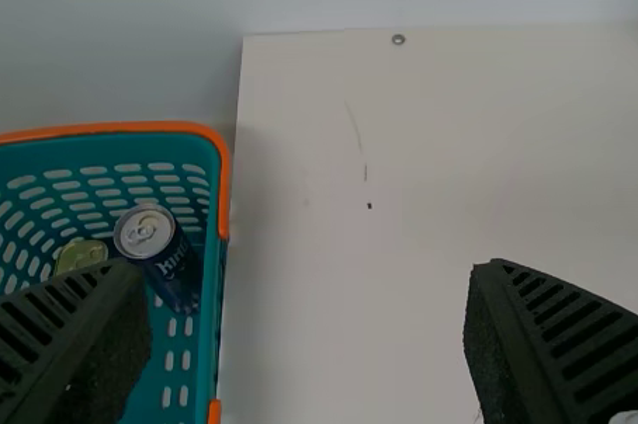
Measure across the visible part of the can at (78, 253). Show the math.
True size ≈ 5.3 cm
Edges: (57, 260), (106, 246)
Size in pixels = √((106 − 57)² + (260 − 246)²) = 51 px
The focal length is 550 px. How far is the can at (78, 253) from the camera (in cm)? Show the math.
Depth = focal length × true size / size in pixels = 550 × 5.3 / 51 = 57.2 cm
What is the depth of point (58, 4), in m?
0.555
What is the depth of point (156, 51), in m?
0.615
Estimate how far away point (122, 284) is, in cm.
10.8
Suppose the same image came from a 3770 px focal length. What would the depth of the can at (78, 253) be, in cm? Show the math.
Depth = focal length × true size / size in pixels = 3770 × 5.3 / 51 = 391.8 cm
